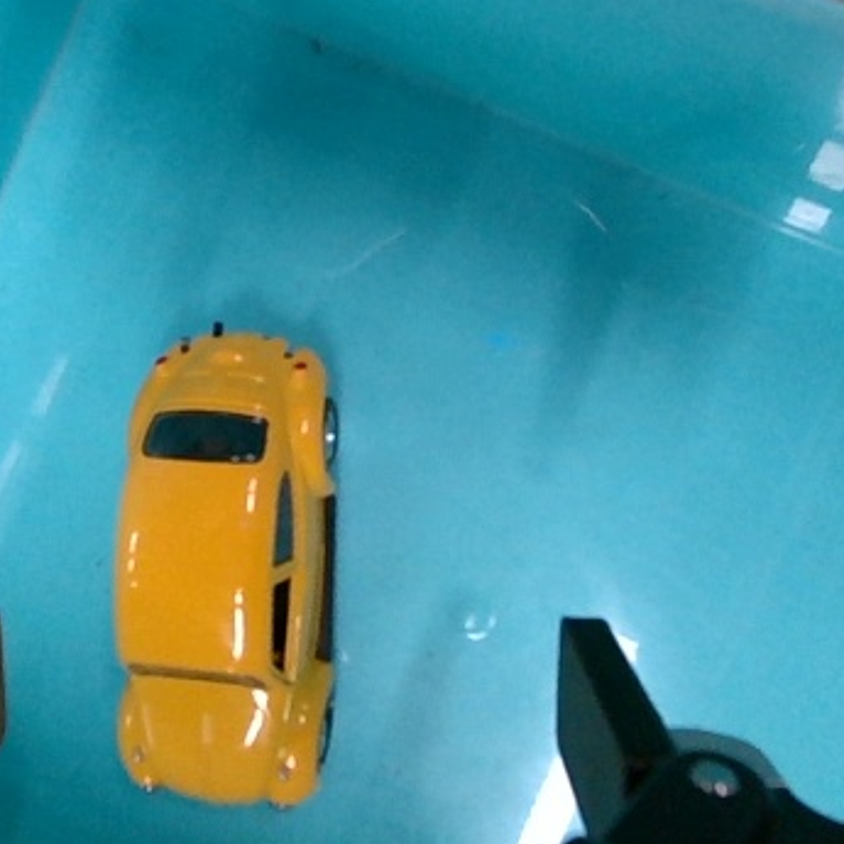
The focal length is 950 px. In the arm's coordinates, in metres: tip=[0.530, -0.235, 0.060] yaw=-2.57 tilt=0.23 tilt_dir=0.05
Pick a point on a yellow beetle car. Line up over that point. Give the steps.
Yellow beetle car: at (228, 563)
Going straight down, the gripper lands at: (354, 543)
Gap right in the picture ≈ -0.020 m
Gap up in the picture ≈ 0.004 m
Picture right, in the arm's axes = (cos(yaw), sin(yaw)) = (cos(-2.57), sin(-2.57)) = (-0.841, -0.541)
Picture up, in the arm's axes = (-sin(yaw), cos(yaw)) = (0.541, -0.841)
Move = gap right × picture right + gap up × picture up = -0.020 × (-0.841, -0.541) + 0.004 × (0.541, -0.841) = (0.019, 0.007) m
Goal = tip + move = (0.530, -0.235) + (0.019, 0.007) = (0.549, -0.228) m
Length of the move = √(0.019² + 0.007²) = 0.02025 m
Lined up before moving (within 0.02 m)? 0.02025 ≥ 0.02, so no
